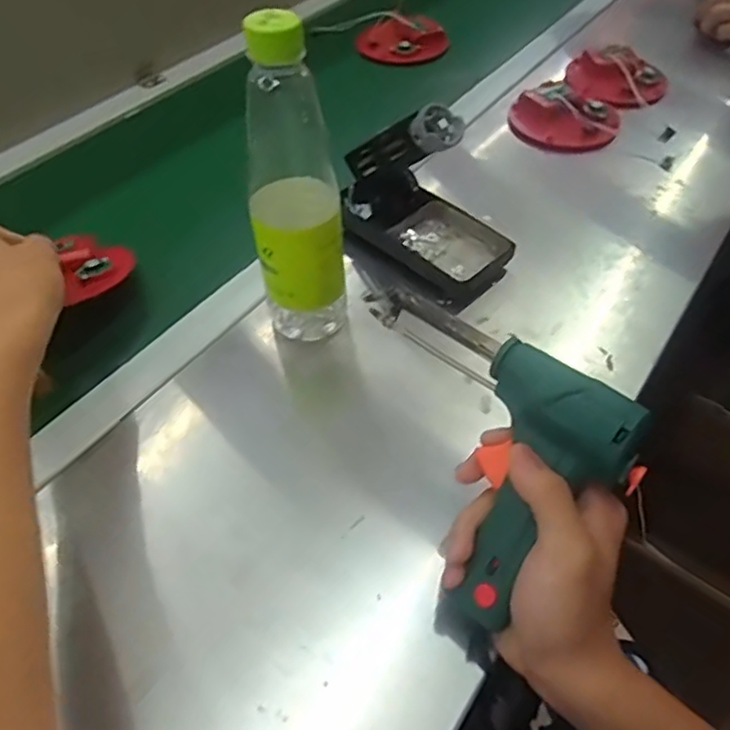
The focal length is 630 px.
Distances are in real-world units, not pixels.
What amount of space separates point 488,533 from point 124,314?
1.270 ft

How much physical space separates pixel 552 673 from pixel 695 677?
773 millimetres

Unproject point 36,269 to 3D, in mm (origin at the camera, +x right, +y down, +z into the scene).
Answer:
(-212, -62, 415)

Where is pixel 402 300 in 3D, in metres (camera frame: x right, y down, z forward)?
(0.024, -0.041, 0.398)

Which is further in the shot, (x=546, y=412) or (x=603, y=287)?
(x=603, y=287)

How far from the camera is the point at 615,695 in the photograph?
309mm

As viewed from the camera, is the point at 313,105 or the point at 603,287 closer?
the point at 313,105

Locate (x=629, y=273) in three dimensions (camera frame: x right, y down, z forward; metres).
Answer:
(0.237, -0.082, 0.554)

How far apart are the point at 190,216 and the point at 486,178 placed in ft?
1.264

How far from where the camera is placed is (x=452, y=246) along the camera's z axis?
1.869ft

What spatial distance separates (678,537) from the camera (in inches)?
42.38

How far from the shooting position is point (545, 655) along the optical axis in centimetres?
31.4

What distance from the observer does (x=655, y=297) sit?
1.760 feet

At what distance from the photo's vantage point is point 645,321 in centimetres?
51.7

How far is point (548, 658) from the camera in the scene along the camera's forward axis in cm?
31.5

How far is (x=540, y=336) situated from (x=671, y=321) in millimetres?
112

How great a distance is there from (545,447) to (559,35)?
0.812 metres

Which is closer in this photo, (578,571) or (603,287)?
(578,571)

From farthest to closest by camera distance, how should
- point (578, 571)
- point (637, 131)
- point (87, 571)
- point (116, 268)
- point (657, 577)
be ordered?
point (657, 577) → point (637, 131) → point (116, 268) → point (87, 571) → point (578, 571)

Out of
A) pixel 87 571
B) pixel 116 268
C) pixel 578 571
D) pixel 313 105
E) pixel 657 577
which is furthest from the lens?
pixel 657 577

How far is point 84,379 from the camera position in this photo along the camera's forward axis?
55.4cm

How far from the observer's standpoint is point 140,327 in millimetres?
571

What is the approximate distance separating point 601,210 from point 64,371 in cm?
59.2
